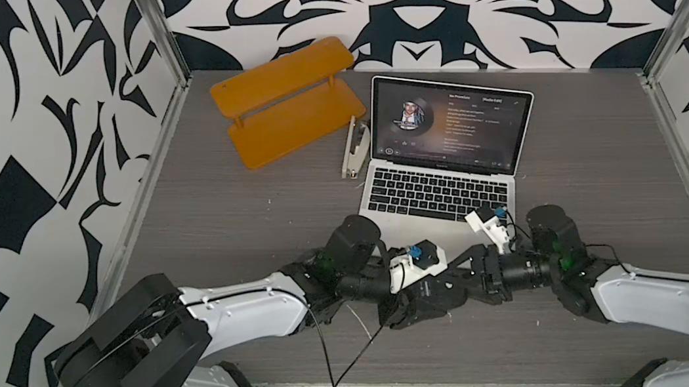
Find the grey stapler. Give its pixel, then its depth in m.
(358, 138), 1.070 m
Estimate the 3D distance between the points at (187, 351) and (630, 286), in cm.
49.9
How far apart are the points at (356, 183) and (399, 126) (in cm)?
14.9
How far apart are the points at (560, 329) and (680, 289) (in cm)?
36.0
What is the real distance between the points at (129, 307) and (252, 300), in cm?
12.6
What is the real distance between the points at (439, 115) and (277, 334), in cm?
50.8
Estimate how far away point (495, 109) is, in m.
0.94
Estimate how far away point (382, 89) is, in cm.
95.2
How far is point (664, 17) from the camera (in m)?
1.15
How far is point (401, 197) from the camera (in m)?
0.99
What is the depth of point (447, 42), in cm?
120.7
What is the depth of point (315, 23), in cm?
115.3
